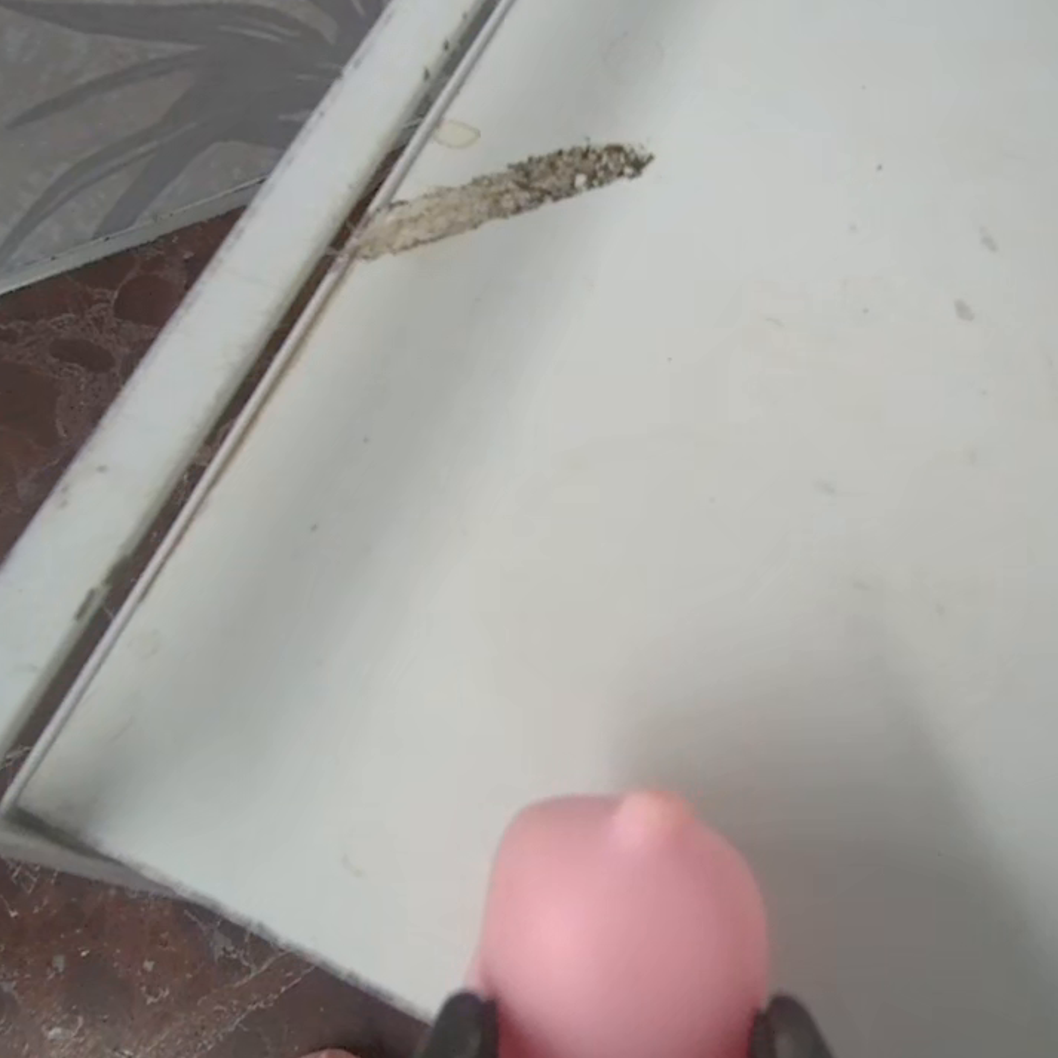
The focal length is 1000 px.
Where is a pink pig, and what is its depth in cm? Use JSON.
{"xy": [622, 937], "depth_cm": 8.6}
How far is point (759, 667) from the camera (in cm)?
13.1
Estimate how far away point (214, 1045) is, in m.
0.410
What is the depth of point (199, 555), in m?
0.138
